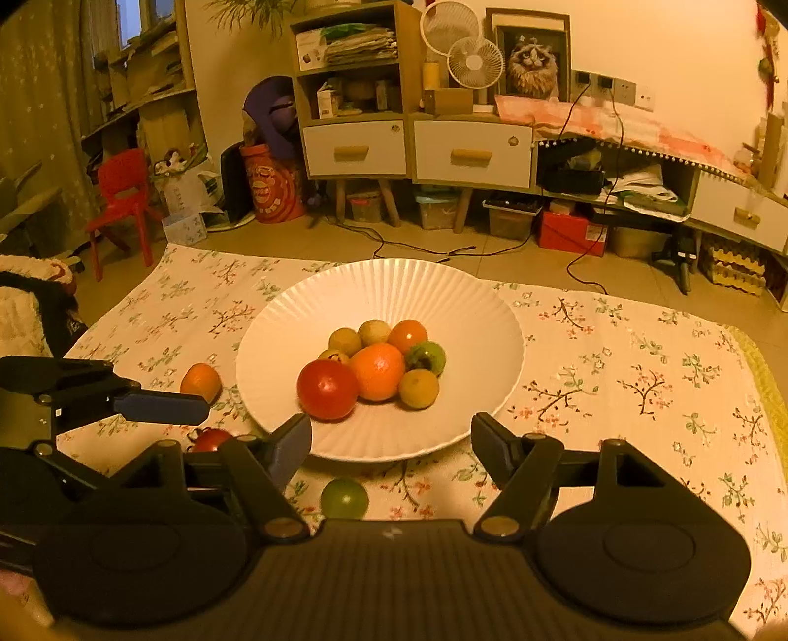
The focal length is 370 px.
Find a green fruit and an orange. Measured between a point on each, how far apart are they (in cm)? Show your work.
Green fruit: at (428, 354), depth ≈ 24.6 cm
Orange: at (378, 366), depth ≈ 24.1 cm
Difference in the image plane ≈ 3.4 cm
Depth difference = 24.6 − 24.1 = 0.5 cm
Straight-line distance = √(difference in the image plane² + depth difference²) = √(3.4² + 0.5²) = 3.4 cm
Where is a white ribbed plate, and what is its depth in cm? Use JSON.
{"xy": [461, 312], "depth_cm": 29.8}
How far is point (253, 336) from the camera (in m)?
0.276
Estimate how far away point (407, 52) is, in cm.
87.2
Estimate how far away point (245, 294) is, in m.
0.388
